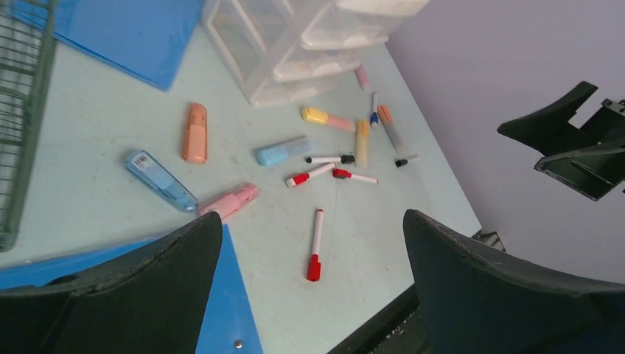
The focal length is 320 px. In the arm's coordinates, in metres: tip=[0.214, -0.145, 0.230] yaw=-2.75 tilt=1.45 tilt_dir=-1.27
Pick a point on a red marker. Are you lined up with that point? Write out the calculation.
Red marker: at (302, 177)
Spot straight below the gripper: (172, 294)
Error right in the picture: about 0.141 m
Error up in the picture: about 0.177 m
Picture right, in the arm's axes = (cos(yaw), sin(yaw)) = (cos(-2.75), sin(-2.75)) = (-0.924, -0.382)
Picture up, in the arm's axes = (-sin(yaw), cos(yaw)) = (0.382, -0.924)
Move = error right * picture right + error up * picture up = 0.141 * (-0.924, -0.382) + 0.177 * (0.382, -0.924) = (-0.063, -0.217) m
Target = tip + move = (0.214, -0.145) + (-0.063, -0.217) = (0.151, -0.362) m
Length of the move = sqrt((-0.063)^2 + (-0.217)^2) = 0.226 m
Lined up (within 0.02 m)? 0.226 >= 0.02, so no
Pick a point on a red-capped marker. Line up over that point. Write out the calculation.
Red-capped marker: at (313, 276)
Spot straight below the gripper: (172, 294)
Error right in the picture: about 0.163 m
Error up in the picture: about 0.039 m
Picture right, in the arm's axes = (cos(yaw), sin(yaw)) = (cos(-2.75), sin(-2.75)) = (-0.924, -0.382)
Picture up, in the arm's axes = (-sin(yaw), cos(yaw)) = (0.382, -0.924)
Move = error right * picture right + error up * picture up = 0.163 * (-0.924, -0.382) + 0.039 * (0.382, -0.924) = (-0.136, -0.098) m
Target = tip + move = (0.214, -0.145) + (-0.136, -0.098) = (0.078, -0.243) m
Length of the move = sqrt((-0.136)^2 + (-0.098)^2) = 0.168 m
Lined up before the move (within 0.02 m)? 0.168 >= 0.02, so no
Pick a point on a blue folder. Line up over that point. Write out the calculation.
Blue folder: at (129, 32)
Spot straight below the gripper: (172, 294)
Error right in the picture: about -0.120 m
Error up in the picture: about 0.294 m
Picture right, in the arm's axes = (cos(yaw), sin(yaw)) = (cos(-2.75), sin(-2.75)) = (-0.924, -0.382)
Picture up, in the arm's axes = (-sin(yaw), cos(yaw)) = (0.382, -0.924)
Move = error right * picture right + error up * picture up = -0.120 * (-0.924, -0.382) + 0.294 * (0.382, -0.924) = (0.223, -0.226) m
Target = tip + move = (0.214, -0.145) + (0.223, -0.226) = (0.437, -0.371) m
Length of the move = sqrt(0.223^2 + (-0.226)^2) = 0.317 m
Lined up before the move (within 0.02 m)? 0.317 >= 0.02, so no
